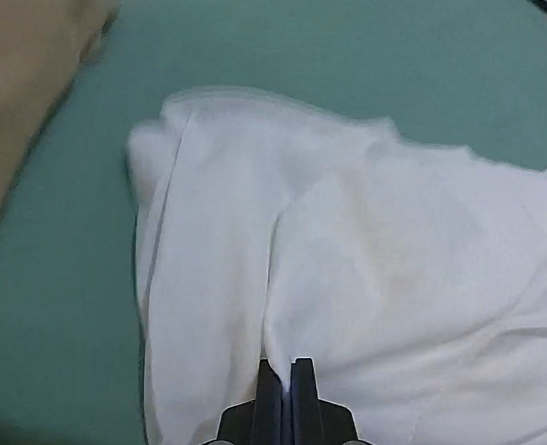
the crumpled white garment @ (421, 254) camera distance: 15.9 cm
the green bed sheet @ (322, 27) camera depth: 27.7 cm
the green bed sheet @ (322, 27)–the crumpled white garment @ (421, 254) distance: 19.7 cm
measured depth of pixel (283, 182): 16.4 cm
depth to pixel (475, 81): 33.2 cm
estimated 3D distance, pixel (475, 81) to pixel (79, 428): 38.7 cm
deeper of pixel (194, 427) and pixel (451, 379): pixel (451, 379)
